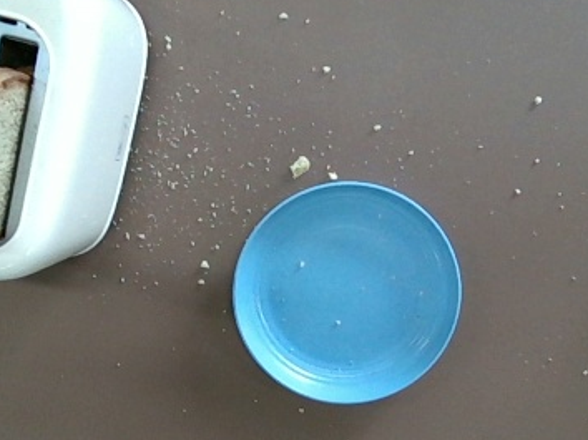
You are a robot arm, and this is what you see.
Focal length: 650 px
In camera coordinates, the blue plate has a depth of 57.3 cm.
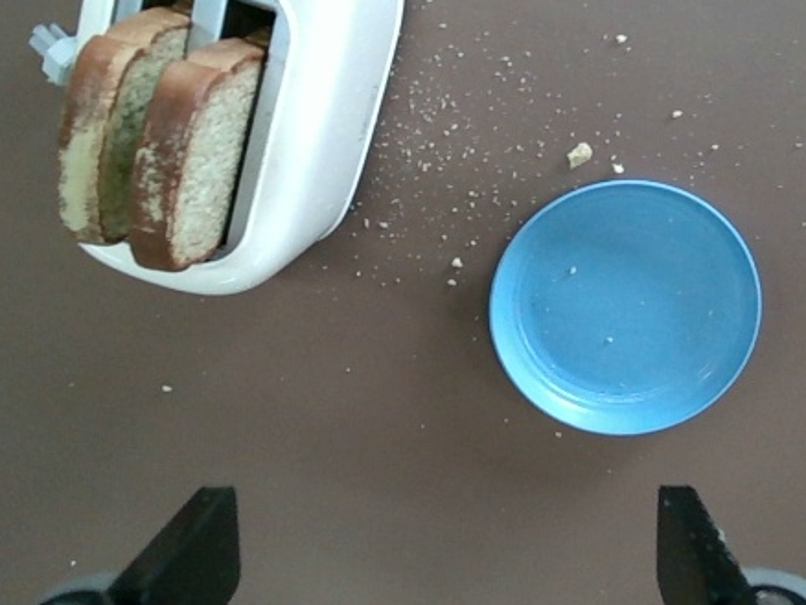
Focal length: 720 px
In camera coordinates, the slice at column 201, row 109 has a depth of 29.5 cm.
